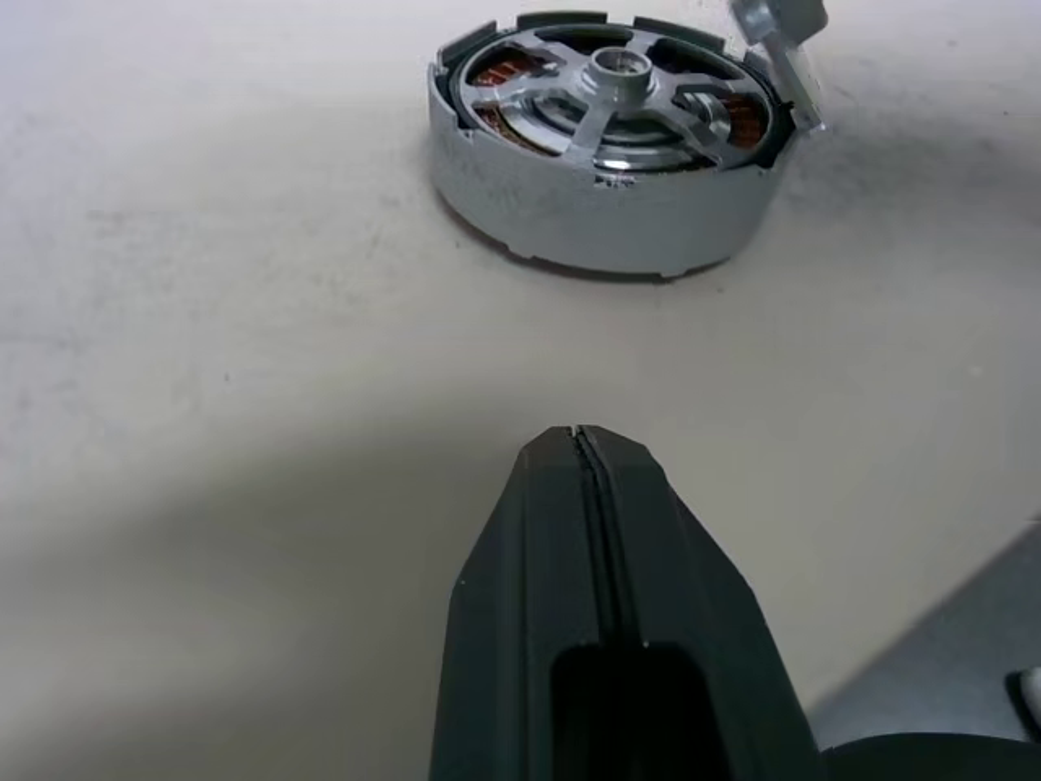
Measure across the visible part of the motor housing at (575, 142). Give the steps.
Real size ≈ 8.9 cm
Edges: (432, 148), (798, 135)
Size in pixels = sqrt((798 - 432)^2 + (148 - 135)^2) = 366 px
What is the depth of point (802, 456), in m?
0.121
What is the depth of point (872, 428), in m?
0.127
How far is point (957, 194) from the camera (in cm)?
19.2
